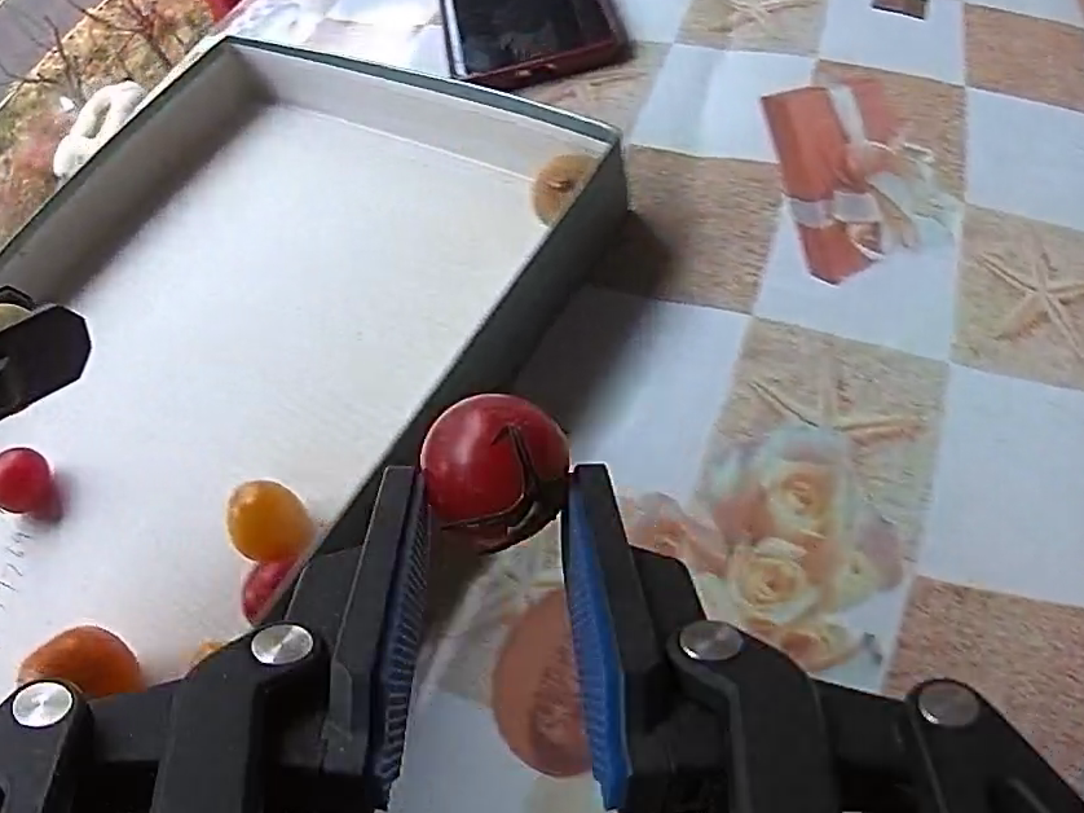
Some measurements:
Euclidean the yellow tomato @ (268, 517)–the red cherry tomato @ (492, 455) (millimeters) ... 117
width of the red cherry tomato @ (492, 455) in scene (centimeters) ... 2.2
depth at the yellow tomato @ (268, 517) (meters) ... 0.206
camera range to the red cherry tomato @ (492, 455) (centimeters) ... 11.3
